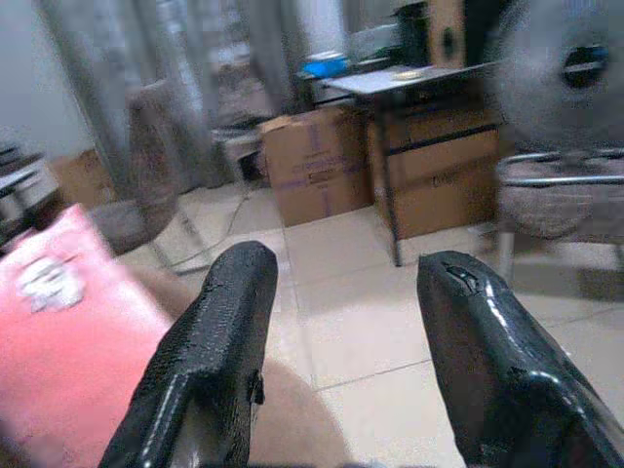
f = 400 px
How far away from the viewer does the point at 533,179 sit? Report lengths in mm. 1071 millimetres
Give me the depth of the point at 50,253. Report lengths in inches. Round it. 23 inches
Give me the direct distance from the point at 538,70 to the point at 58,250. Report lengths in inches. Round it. 44 inches
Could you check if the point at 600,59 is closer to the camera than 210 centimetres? yes
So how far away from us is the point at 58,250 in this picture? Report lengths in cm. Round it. 58 centimetres
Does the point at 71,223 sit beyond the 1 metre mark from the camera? no
